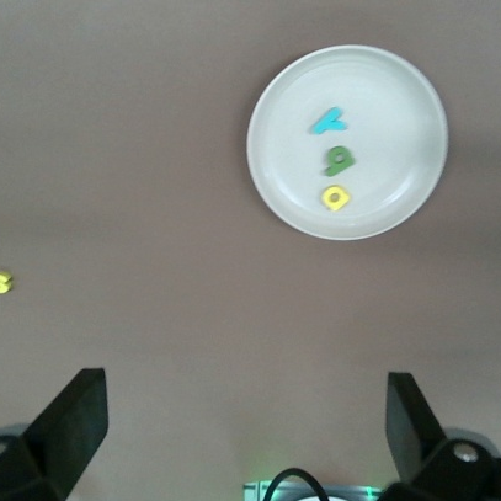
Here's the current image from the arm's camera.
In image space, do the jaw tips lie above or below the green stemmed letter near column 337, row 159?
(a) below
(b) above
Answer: a
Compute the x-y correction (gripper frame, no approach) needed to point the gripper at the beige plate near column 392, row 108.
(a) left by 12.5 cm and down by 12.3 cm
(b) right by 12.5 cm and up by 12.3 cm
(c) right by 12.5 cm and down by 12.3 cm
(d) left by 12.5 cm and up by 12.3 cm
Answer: b
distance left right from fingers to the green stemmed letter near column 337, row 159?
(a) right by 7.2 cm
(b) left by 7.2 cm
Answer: a
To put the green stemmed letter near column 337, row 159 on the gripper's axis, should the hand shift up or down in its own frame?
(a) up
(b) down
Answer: a
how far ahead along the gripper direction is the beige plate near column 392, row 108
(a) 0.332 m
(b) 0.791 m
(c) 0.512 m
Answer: a
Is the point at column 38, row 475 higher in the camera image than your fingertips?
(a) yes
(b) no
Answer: b
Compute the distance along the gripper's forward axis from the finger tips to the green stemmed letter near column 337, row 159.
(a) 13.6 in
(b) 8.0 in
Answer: a
